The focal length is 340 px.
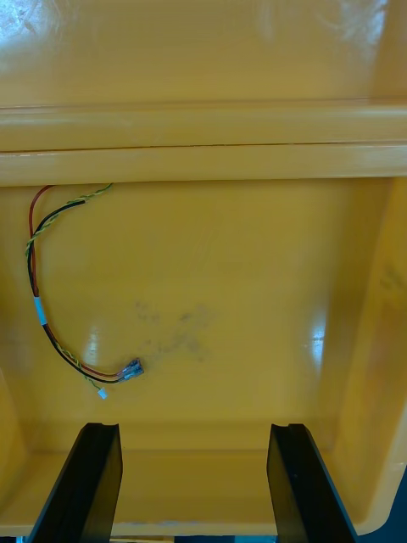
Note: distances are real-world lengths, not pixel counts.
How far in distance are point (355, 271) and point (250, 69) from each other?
154 mm

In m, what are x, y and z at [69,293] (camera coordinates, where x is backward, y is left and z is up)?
(-0.253, 0.096, -0.017)

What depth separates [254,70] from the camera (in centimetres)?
19.2

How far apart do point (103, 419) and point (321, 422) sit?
20.3 cm

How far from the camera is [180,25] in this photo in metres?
0.182

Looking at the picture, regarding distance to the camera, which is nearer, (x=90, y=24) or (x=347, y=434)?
(x=90, y=24)

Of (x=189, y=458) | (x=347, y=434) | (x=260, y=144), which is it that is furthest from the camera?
(x=189, y=458)

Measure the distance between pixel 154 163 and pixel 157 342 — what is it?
16.1 centimetres

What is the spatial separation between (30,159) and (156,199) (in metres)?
0.088

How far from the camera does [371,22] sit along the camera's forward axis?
0.599 ft

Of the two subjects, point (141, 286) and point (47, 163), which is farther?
point (141, 286)

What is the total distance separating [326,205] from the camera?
225 mm

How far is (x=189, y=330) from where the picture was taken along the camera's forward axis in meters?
0.266

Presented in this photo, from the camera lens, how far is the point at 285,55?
0.618 feet

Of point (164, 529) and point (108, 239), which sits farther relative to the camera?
point (164, 529)

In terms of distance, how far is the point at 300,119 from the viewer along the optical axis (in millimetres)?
143

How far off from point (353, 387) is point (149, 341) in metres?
0.176

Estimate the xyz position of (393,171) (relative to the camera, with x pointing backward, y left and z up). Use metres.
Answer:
(-0.152, -0.090, 0.046)

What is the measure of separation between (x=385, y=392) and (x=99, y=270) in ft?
0.735

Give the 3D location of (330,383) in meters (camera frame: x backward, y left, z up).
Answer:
(-0.290, -0.117, -0.098)

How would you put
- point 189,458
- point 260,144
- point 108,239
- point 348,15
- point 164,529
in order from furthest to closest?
point 189,458 → point 164,529 → point 108,239 → point 348,15 → point 260,144

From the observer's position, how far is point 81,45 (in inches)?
7.33

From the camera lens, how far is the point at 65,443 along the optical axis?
32.2 cm
